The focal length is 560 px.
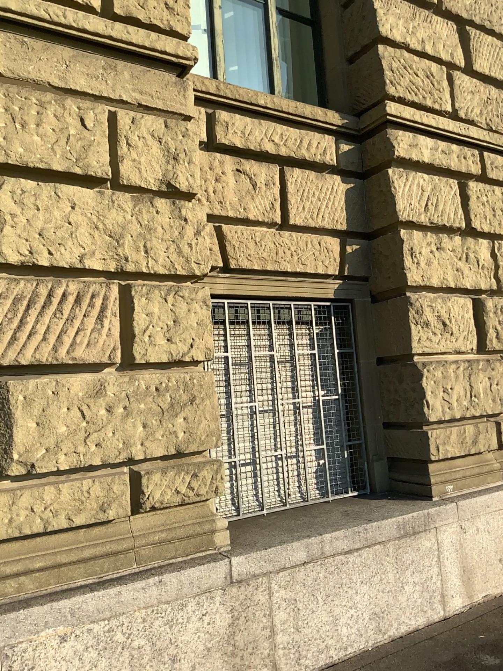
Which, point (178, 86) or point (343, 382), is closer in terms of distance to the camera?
point (178, 86)

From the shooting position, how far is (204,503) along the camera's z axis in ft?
10.2

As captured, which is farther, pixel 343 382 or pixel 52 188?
pixel 343 382

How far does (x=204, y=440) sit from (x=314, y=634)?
4.20ft

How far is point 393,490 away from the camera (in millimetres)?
4262

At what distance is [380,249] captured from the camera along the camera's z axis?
444 cm

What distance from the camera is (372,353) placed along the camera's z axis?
4.49m

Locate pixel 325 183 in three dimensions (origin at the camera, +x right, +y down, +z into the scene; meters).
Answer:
(0.59, -1.14, 4.38)

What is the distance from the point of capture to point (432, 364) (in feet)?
13.9

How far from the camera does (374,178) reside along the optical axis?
445cm

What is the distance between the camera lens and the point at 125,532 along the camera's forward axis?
286cm

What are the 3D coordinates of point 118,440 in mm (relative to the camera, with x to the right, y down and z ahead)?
(-683, 578, 2871)

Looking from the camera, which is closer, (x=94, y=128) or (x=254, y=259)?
(x=94, y=128)

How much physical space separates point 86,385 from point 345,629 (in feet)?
6.87

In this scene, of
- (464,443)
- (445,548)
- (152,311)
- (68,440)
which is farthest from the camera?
(464,443)

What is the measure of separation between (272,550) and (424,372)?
184 centimetres

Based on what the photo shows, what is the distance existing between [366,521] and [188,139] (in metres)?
2.67

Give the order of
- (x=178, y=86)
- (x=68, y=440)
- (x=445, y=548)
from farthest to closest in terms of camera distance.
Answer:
(x=445, y=548)
(x=178, y=86)
(x=68, y=440)

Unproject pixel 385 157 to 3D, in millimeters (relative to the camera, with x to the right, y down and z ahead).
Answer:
(1071, -1358, 4426)

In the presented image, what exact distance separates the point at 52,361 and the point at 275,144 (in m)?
2.37

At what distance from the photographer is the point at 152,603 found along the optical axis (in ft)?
8.92

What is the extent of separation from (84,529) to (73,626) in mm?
428

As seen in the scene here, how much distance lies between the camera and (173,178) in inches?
130
